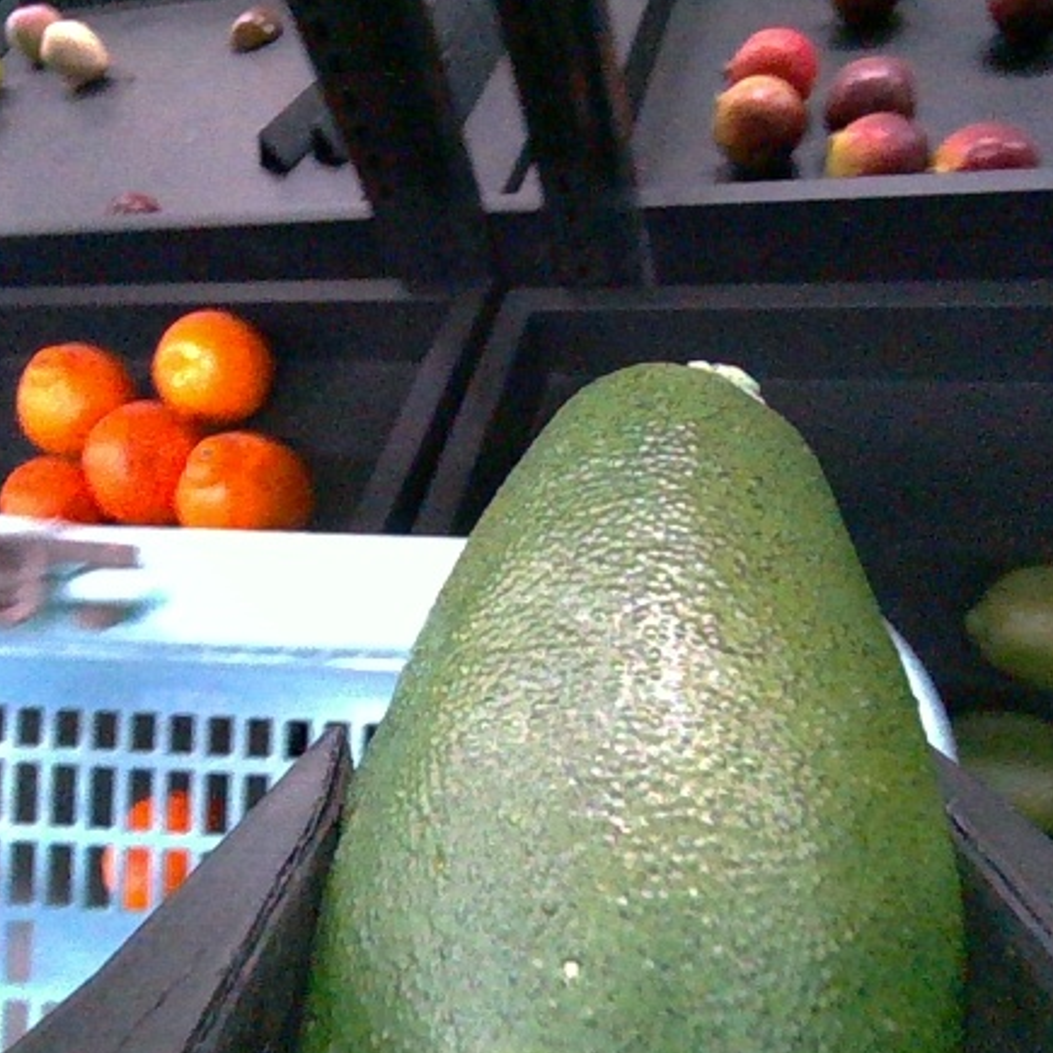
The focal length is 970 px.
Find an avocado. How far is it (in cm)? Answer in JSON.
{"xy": [647, 865], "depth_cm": 6.4}
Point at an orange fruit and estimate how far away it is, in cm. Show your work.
Pixel: (71, 386)
Endpoints: (28, 434), (106, 352)
Size in pixels = sqrt((106 - 28)**2 + (434 - 352)**2) = 113 px
Real size ~ 9.4 cm
Distance = focal length * real size / size in pixels = 970 * 9.4 / 113 = 80.7 cm
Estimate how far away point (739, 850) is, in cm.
6.4
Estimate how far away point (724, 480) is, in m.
0.083
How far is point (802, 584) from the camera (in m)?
0.078
